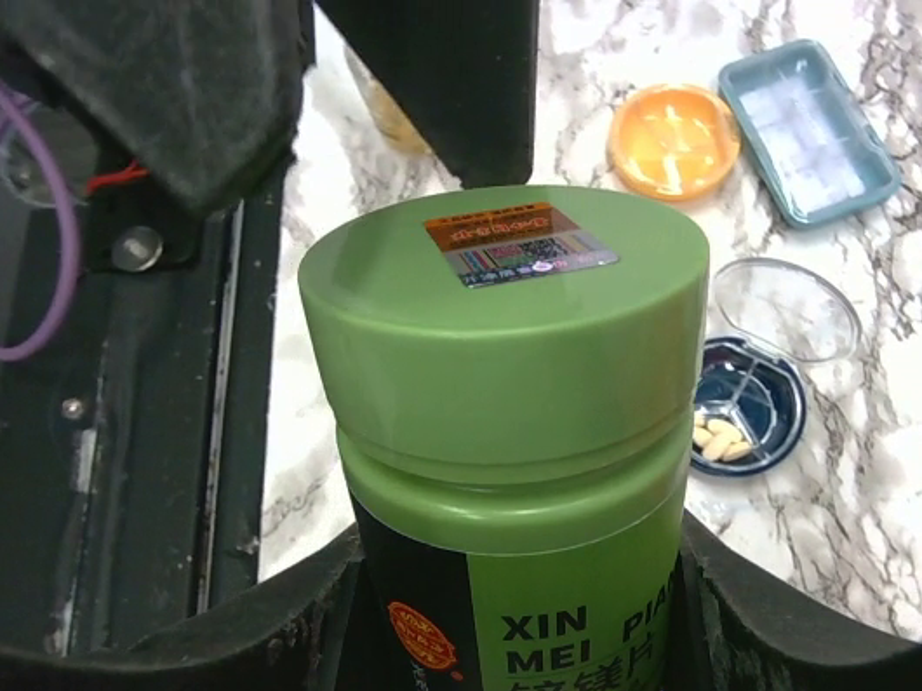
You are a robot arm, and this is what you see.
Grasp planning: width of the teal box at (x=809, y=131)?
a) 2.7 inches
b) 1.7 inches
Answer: a)
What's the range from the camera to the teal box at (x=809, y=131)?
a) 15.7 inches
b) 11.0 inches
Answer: a)
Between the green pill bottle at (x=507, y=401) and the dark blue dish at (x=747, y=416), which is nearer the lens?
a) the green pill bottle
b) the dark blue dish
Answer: a)
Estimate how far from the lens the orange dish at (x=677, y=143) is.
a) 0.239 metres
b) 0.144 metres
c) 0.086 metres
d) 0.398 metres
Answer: d)
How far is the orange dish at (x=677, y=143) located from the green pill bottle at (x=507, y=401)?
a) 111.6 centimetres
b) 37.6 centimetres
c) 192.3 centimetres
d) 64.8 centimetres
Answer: b)
